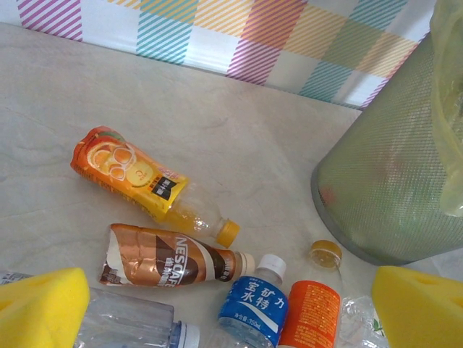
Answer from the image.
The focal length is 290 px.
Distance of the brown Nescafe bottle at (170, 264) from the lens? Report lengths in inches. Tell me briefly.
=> I'd say 10.6 inches.
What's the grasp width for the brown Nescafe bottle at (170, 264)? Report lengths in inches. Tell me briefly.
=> I'd say 2.0 inches.
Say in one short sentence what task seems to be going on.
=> Drink bottles are apparently being picked up and put in the bin.
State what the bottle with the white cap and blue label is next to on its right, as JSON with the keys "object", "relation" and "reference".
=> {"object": "blue-labelled bottle", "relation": "next to", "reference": "bottle with a red-orange label"}
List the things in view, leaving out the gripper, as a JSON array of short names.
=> ["orange juice bottle", "brown Nescafe bottle", "blue-labelled bottle", "red-orange-labelled bottle", "clear plastic bottle", "mesh bin with a bag liner", "checked cloth"]
